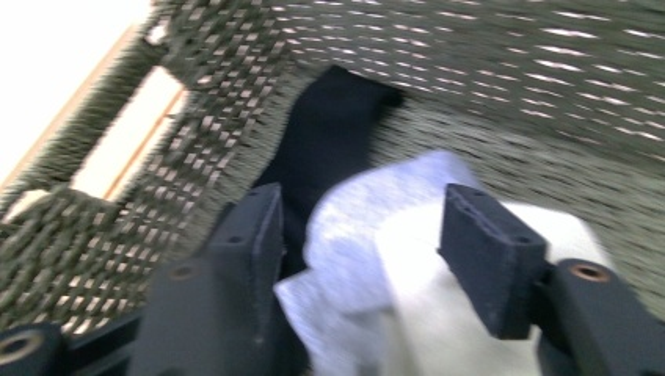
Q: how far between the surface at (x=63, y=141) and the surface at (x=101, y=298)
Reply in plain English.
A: Straight line: 10.4 cm.
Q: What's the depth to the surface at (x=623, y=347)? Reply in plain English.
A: The depth is 4.9 cm.
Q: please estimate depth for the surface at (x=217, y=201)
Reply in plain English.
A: 25.4 cm, roughly.
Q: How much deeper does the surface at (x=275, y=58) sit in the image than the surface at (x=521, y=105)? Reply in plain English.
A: 6.3 cm behind.
